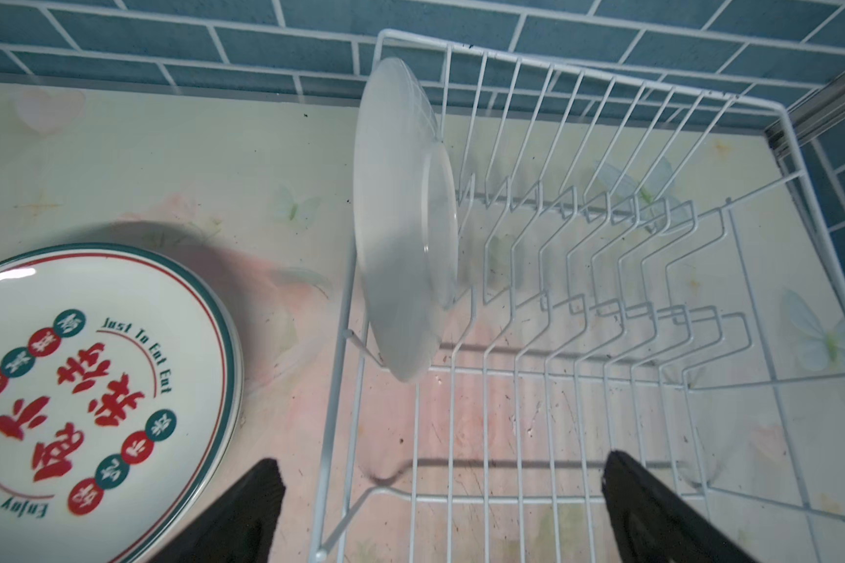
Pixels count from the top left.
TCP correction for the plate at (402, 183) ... left: 1.5 centimetres, then up: 5.7 centimetres
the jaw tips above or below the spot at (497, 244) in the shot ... below
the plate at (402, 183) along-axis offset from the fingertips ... 9.9 centimetres
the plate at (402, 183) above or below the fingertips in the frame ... above
